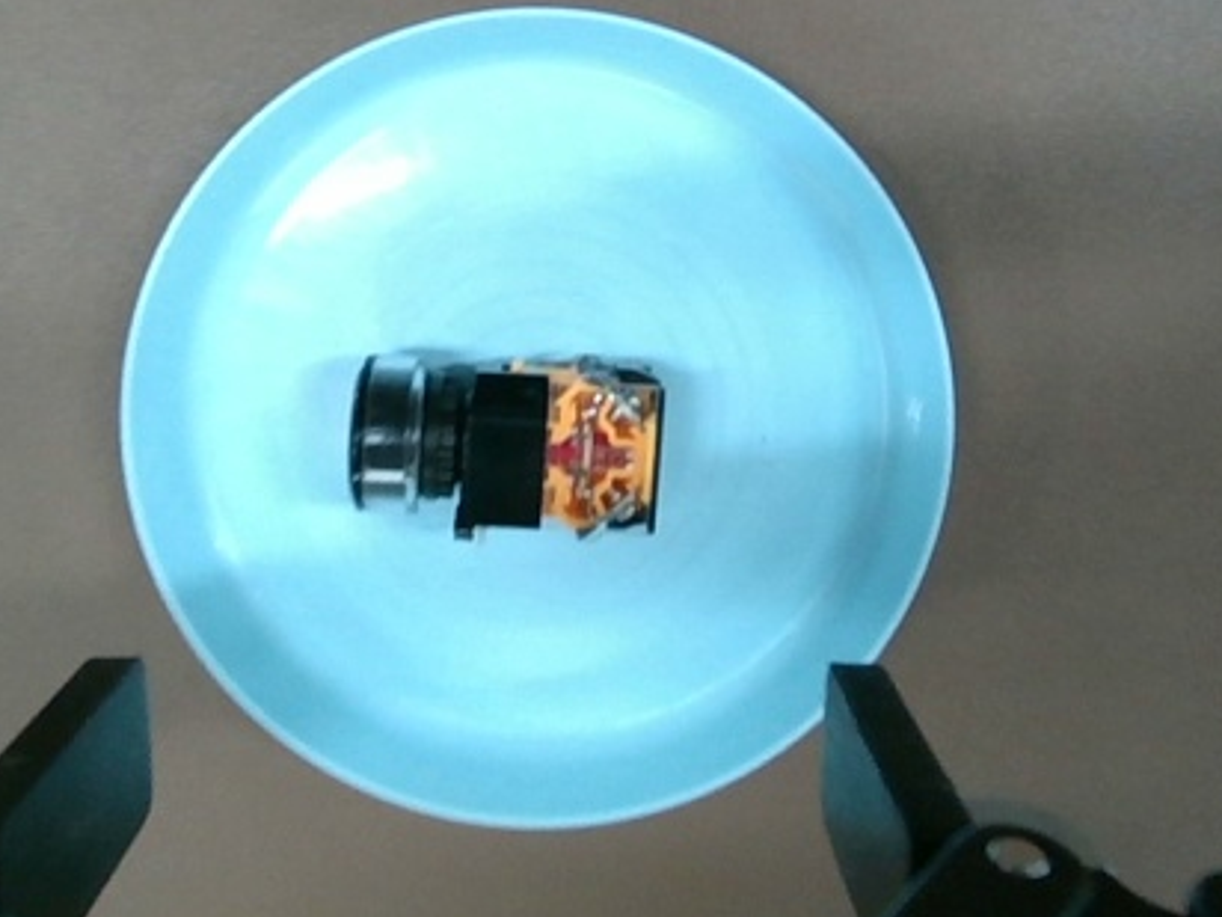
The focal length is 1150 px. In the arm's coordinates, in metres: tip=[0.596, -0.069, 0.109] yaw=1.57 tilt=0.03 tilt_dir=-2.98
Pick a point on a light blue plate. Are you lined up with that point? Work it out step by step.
Light blue plate: at (493, 182)
Going straight down, the gripper lands at: (517, 526)
Offset right in the image ~ -0.004 m
Offset up in the image ~ 0.081 m
Image right, in the arm's axes = (cos(yaw), sin(yaw)) = (cos(1.57), sin(1.57)) = (0.001, 1.000)
Image up, in the arm's axes = (-sin(yaw), cos(yaw)) = (-1.000, 0.001)
Move = offset right * image right + offset up * image up = -0.004 * (0.001, 1.000) + 0.081 * (-1.000, 0.001) = (-0.081, -0.004) m
Target = tip + move = (0.596, -0.069) + (-0.081, -0.004) = (0.515, -0.073) m
Distance to move = sqrt((-0.081)**2 + (-0.004)**2) = 0.081 m
Lined up (within 0.02 m)? 0.081 >= 0.02, so no
